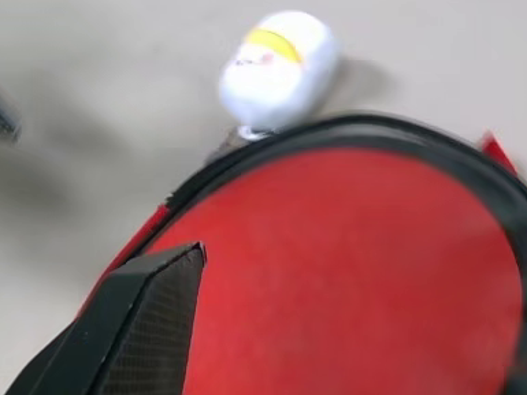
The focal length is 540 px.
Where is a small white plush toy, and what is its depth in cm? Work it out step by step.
Pixel: (281, 70)
Edge pixels: (238, 132), (317, 19)
Apparent size = √((317 − 238)² + (132 − 19)²) = 138 px
Actual size ≈ 7.4 cm
Depth = focal length × actual size / apparent size = 540 × 7.4 / 138 = 29.0 cm
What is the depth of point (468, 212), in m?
0.221
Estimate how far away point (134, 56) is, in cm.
33.9
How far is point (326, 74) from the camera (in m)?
0.291
